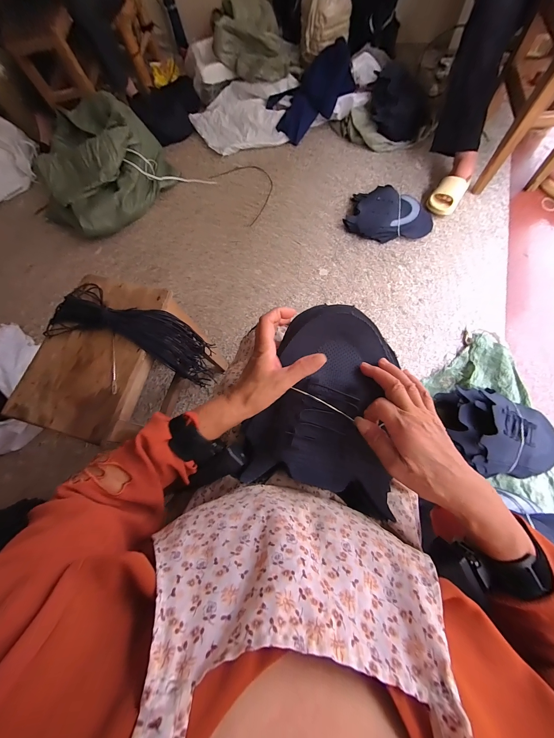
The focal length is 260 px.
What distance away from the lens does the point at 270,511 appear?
0.802 feet

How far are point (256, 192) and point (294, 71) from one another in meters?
0.564

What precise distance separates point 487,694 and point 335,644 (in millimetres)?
127

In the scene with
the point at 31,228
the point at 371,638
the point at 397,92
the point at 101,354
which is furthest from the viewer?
the point at 31,228

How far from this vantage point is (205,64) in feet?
3.972

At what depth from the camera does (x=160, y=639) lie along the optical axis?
0.150 meters

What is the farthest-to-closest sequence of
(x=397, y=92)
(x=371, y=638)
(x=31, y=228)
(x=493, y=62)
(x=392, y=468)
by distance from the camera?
1. (x=31, y=228)
2. (x=397, y=92)
3. (x=493, y=62)
4. (x=392, y=468)
5. (x=371, y=638)

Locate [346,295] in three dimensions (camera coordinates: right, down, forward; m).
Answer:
(0.253, -0.266, 0.938)

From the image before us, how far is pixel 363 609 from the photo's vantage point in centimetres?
18.4

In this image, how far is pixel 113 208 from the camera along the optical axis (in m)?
1.053

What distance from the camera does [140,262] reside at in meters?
1.063

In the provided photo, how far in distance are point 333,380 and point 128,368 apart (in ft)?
1.250

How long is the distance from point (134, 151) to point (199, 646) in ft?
4.793

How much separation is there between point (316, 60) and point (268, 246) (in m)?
0.874

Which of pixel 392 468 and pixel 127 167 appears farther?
pixel 127 167

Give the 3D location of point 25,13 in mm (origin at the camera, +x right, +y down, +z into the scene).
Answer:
(-973, -1377, 996)

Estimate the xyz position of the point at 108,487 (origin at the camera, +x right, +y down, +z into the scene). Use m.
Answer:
(-0.177, 0.125, 0.271)

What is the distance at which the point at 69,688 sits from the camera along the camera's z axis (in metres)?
0.138

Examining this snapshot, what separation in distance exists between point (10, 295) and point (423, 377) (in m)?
1.557

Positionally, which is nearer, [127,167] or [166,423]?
[166,423]

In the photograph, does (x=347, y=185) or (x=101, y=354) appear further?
(x=347, y=185)

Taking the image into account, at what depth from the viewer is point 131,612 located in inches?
6.72

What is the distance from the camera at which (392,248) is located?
98.4cm
